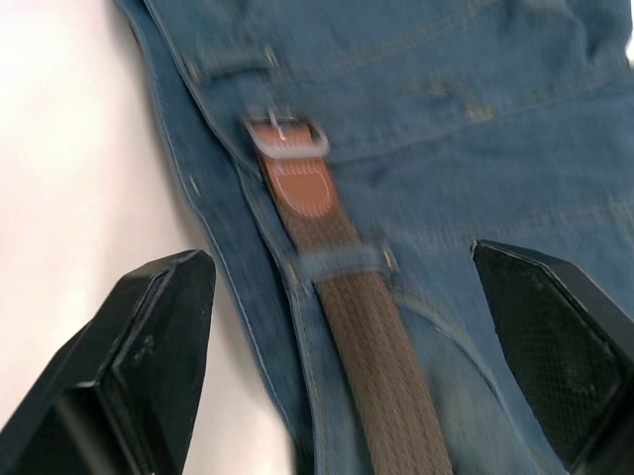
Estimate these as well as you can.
Report the depth value at the surface at column 355, row 454. I need it in centimeters.
Answer:
Roughly 13.3 cm.
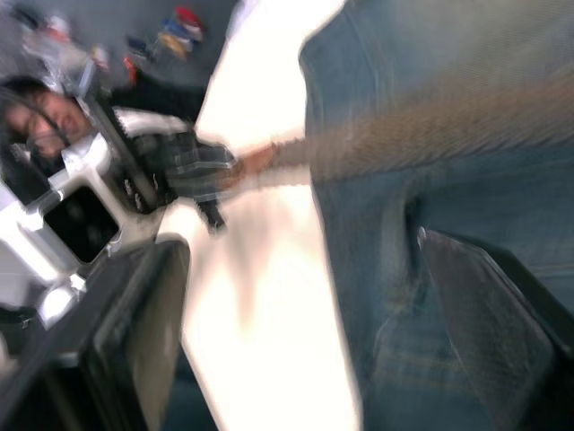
Report the depth value at the surface at column 295, row 208. I need it in centimeters.
Answer:
Roughly 27.3 cm.
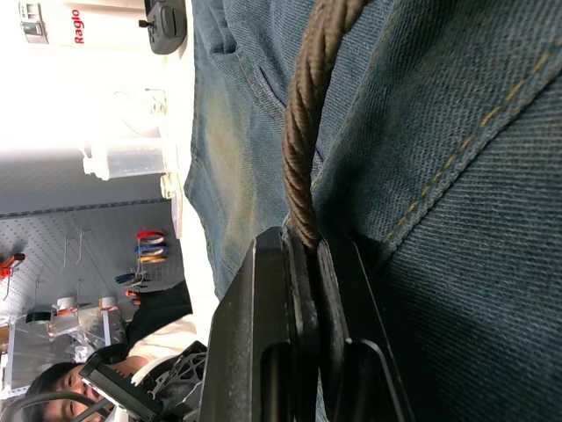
Report the depth value at the surface at column 194, row 374. I need it in centimeters.
Answer:
Roughly 21.5 cm.
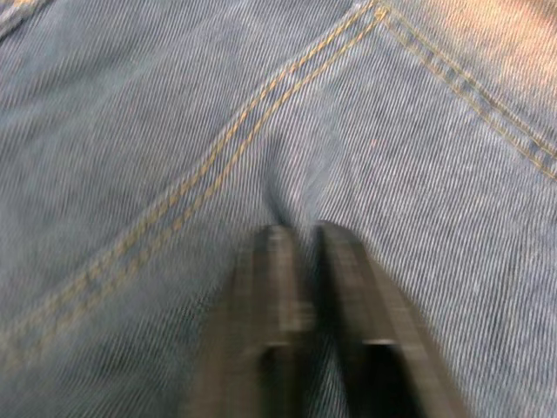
Report the depth value at the surface at column 103, row 102. I need it in centimeters.
Answer:
Roughly 9.8 cm.
